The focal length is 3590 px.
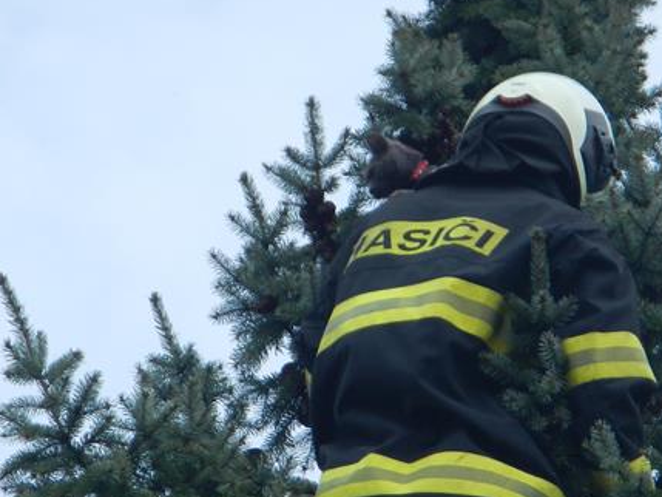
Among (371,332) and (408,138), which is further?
(408,138)

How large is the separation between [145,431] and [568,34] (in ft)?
17.1

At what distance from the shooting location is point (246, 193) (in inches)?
527

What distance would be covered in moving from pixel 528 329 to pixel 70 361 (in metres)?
1.54

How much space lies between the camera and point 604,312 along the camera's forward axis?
10.9 m

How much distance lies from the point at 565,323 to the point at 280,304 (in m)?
2.41

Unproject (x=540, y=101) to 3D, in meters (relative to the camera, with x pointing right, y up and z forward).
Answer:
(0.74, 0.52, 12.66)

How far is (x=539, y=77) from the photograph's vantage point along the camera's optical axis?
12945 mm

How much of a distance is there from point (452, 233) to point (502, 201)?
369 mm

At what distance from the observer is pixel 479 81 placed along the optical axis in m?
15.4

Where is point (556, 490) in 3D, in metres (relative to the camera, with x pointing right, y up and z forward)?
(0.68, -0.73, 10.81)

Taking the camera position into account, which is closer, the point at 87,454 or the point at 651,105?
the point at 87,454

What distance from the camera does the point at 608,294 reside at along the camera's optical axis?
436 inches

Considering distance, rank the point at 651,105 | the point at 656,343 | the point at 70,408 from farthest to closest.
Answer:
the point at 651,105
the point at 656,343
the point at 70,408

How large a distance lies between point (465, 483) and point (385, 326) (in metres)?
0.95

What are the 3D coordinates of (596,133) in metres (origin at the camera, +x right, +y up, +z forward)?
(0.96, 0.42, 13.01)

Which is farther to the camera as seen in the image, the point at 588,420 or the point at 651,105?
the point at 651,105

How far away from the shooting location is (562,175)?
12.6 metres

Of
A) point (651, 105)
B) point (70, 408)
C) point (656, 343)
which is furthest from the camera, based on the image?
point (651, 105)

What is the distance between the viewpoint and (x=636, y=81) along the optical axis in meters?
14.4

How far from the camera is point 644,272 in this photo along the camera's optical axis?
40.8ft

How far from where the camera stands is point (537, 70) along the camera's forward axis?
47.7ft

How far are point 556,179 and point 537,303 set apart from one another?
1764 millimetres
